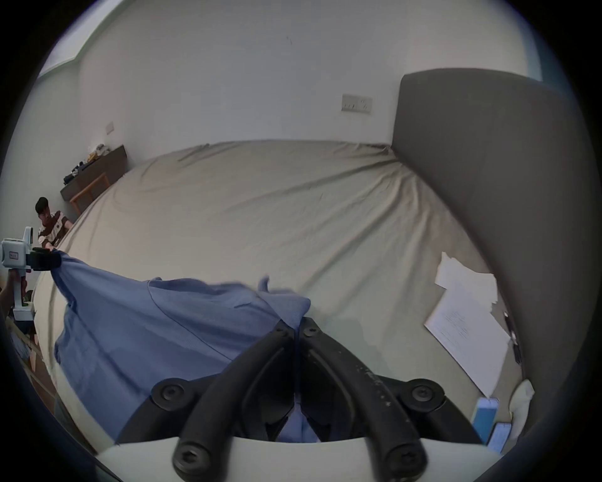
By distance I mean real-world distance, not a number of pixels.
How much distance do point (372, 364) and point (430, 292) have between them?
170 mm

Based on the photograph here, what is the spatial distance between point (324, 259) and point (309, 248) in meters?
0.04

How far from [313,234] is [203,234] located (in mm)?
249

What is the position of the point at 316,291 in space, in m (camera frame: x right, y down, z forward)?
(0.024, 0.079, 0.273)

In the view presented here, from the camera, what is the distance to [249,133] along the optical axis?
3.218 feet

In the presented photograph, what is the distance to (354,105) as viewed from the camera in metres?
0.81

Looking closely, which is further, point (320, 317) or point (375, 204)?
point (375, 204)

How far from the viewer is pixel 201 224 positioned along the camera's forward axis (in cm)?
39.6

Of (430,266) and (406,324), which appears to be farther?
(430,266)

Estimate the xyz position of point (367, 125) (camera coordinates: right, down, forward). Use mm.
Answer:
(399, -706, 882)

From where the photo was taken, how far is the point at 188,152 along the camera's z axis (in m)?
0.93

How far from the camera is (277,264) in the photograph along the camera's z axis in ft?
1.03

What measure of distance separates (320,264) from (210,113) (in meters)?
1.22

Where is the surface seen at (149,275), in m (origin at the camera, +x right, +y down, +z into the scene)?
(-0.321, 0.071, 0.282)

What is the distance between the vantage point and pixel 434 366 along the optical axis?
16.7 cm

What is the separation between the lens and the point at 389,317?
0.24 m

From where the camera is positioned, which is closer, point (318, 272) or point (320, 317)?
point (320, 317)

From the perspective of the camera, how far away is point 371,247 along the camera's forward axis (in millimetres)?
342

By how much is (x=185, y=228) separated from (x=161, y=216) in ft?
0.50

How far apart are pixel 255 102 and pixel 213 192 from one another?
0.76 metres

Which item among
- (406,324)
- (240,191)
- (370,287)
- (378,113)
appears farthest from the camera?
(378,113)

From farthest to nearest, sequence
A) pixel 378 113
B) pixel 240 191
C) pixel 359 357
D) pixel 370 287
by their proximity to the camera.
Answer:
pixel 378 113, pixel 240 191, pixel 370 287, pixel 359 357

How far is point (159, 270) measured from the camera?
29.2 cm
